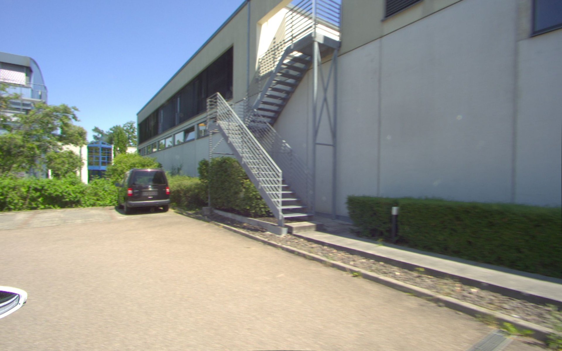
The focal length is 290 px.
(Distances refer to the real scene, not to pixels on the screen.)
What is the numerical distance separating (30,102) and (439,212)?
92.0 ft

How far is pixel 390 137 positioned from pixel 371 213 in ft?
7.11

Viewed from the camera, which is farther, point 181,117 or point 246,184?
point 181,117

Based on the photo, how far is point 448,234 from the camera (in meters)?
4.98

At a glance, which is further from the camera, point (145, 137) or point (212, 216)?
point (145, 137)

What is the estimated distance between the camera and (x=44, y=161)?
15.6 meters

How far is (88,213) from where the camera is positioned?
11.9 meters

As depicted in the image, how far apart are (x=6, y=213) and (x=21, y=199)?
4.50 feet

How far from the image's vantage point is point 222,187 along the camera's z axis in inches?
392

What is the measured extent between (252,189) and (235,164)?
1.14m

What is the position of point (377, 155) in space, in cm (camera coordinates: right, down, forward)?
(253, -65, 758)

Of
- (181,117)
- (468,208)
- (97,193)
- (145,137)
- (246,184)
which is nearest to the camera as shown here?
(468,208)

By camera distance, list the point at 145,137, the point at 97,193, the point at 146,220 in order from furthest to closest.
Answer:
the point at 145,137 → the point at 97,193 → the point at 146,220

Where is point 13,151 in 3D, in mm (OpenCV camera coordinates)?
(-13966, -1472, 14982)

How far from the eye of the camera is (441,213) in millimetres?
5016

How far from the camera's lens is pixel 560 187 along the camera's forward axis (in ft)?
15.4

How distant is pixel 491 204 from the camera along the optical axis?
498 cm

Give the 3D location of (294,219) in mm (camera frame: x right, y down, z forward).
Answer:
(400, 1092, 8450)

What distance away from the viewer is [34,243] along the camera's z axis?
6.78 m

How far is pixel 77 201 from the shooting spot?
46.8 ft

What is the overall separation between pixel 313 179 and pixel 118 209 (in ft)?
34.2

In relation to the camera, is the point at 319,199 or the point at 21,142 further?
the point at 21,142

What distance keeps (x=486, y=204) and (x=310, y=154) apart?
5.46 metres
